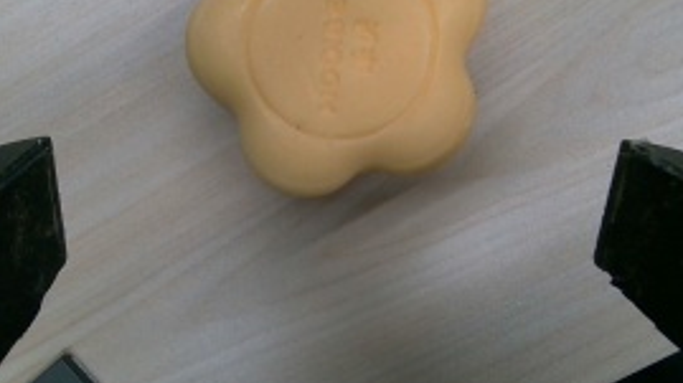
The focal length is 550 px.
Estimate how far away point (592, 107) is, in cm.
14.3
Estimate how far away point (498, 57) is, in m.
0.143
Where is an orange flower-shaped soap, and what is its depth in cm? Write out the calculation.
Location: (331, 36)
Endpoints: (204, 0), (473, 108)
Size in pixels = √((473 − 204)² + (108 − 0)²) = 290 px
Actual size ≈ 6.0 cm
Distance from the camera = focal length × actual size / size in pixels = 550 × 6.0 / 290 = 11.4 cm
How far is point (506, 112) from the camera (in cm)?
14.4
